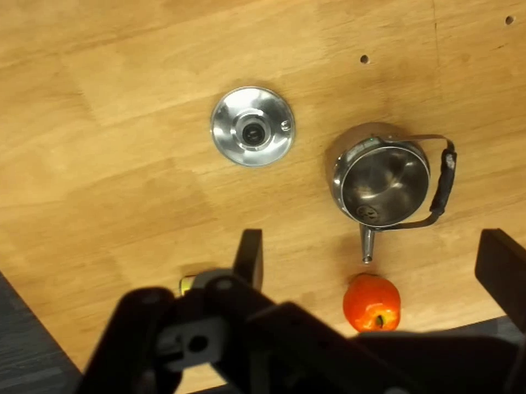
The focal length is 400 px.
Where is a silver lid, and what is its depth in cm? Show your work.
Position in the image: (252, 127)
Edge pixels: (210, 126), (294, 126)
Size in pixels = 294 − 210 = 84 px
True size ≈ 9.4 cm
Depth = focal length × true size / size in pixels = 400 × 9.4 / 84 = 44.8 cm
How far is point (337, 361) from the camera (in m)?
0.077
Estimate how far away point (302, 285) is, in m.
0.585
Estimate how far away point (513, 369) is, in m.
0.075
